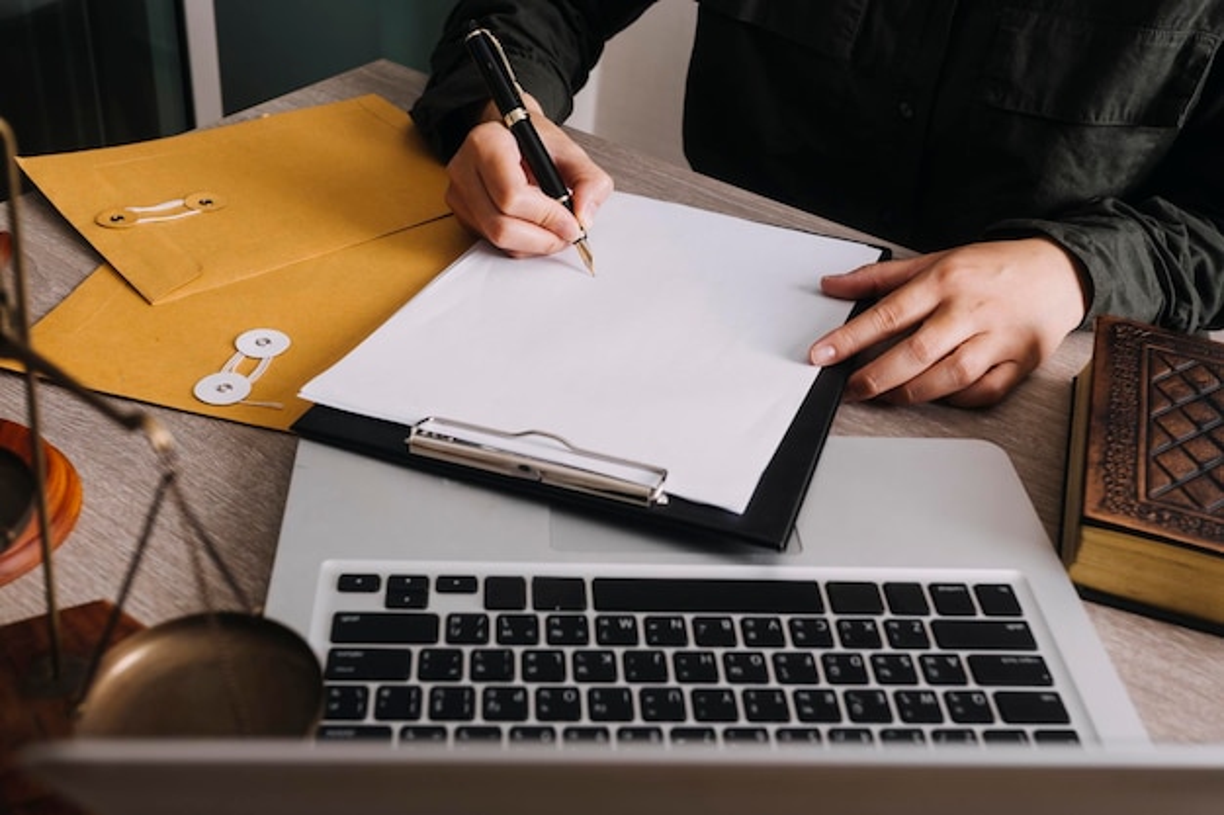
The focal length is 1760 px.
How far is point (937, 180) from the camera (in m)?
1.111
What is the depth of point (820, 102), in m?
1.139
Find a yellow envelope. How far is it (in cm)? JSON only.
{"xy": [235, 311], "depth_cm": 81.9}
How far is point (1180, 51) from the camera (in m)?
0.986
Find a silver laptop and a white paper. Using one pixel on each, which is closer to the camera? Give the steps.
Silver laptop: at (695, 620), depth ~ 67.0 cm
White paper: at (618, 343), depth ~ 79.8 cm
Compare the depths: 67.0 < 79.8
Answer: silver laptop
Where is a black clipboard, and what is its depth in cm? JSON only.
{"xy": [642, 514], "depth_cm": 70.6}
